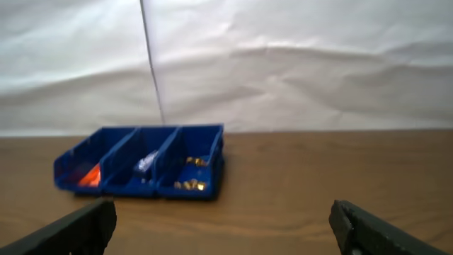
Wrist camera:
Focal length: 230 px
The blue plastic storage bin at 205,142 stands 3.3 inches high.
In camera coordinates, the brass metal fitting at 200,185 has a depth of 16.9 inches.
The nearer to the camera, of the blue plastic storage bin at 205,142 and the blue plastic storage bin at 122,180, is the blue plastic storage bin at 122,180.
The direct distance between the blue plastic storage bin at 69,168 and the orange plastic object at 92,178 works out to 1.8 inches.
